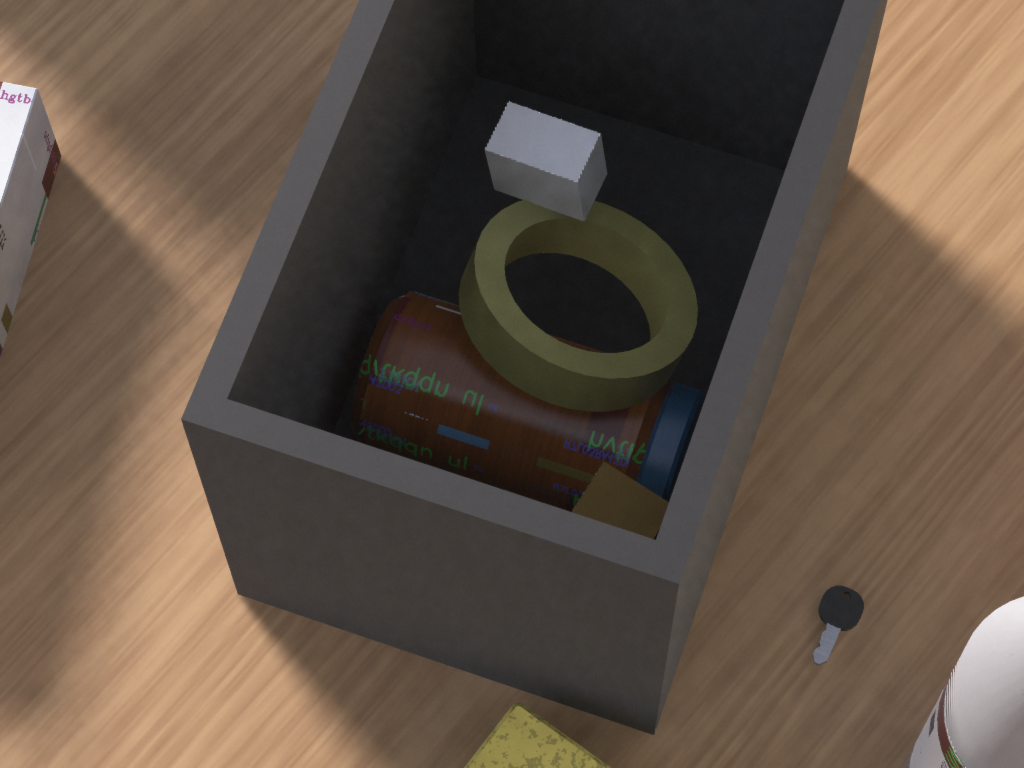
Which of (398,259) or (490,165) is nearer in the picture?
(490,165)

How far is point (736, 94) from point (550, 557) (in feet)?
1.044

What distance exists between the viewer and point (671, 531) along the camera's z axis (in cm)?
102.8

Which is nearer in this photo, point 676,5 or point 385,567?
point 385,567

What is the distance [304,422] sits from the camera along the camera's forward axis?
120.6 centimetres

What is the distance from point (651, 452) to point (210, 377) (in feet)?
0.756

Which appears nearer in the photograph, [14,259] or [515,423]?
[515,423]

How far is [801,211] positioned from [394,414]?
229mm

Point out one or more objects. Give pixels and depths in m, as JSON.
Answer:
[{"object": "jar", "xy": [500, 423], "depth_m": 1.204}, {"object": "key", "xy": [836, 618], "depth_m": 1.241}]

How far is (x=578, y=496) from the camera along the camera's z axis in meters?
1.209

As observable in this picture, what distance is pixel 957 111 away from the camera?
1.341 m

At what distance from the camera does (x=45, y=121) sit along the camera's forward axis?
1.294 metres

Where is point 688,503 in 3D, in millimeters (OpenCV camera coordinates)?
(67, 45, 1033)

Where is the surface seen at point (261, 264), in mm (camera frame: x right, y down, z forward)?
(-98, -47, 1071)

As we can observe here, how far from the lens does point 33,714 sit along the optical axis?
1.230 meters

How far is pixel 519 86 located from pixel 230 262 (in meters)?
0.166

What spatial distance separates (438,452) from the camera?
121.9 centimetres

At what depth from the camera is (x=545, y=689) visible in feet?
3.995
